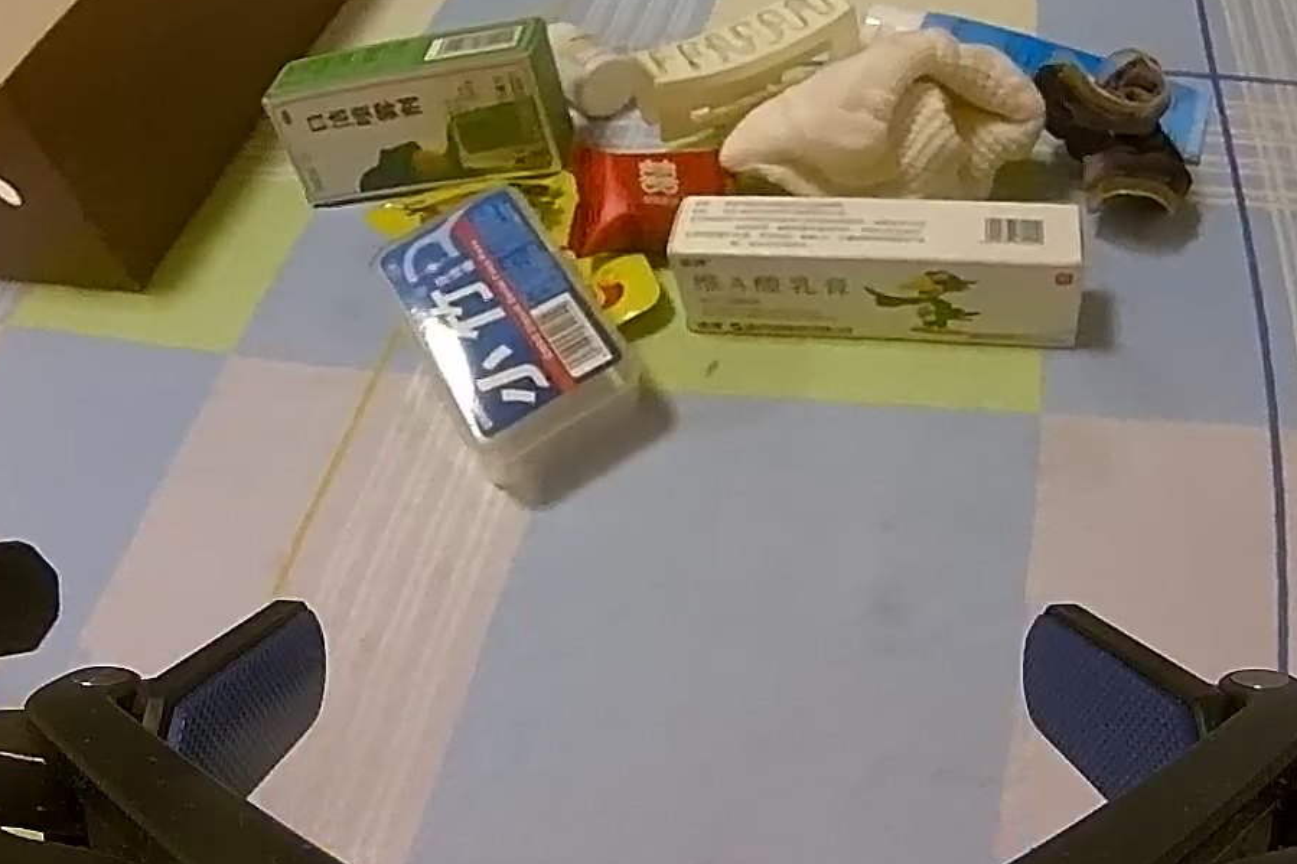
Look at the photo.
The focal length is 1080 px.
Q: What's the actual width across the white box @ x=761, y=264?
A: 4.2 centimetres
